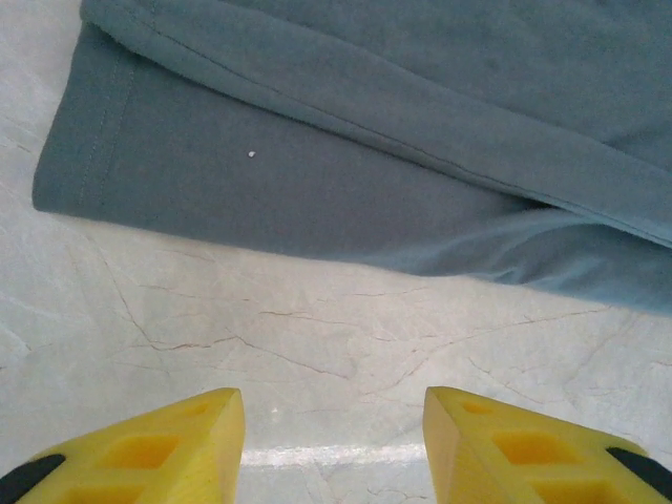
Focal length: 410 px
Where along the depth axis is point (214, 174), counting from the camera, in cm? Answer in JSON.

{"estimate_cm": 18.2}

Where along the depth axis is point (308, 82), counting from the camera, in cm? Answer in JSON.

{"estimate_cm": 19.2}

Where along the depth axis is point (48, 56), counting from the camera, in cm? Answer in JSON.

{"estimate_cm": 16.2}

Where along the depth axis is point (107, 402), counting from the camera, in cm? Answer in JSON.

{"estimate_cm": 17.3}

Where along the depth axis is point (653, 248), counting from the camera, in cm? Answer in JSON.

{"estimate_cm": 24.6}

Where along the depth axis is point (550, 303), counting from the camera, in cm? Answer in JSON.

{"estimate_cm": 23.9}

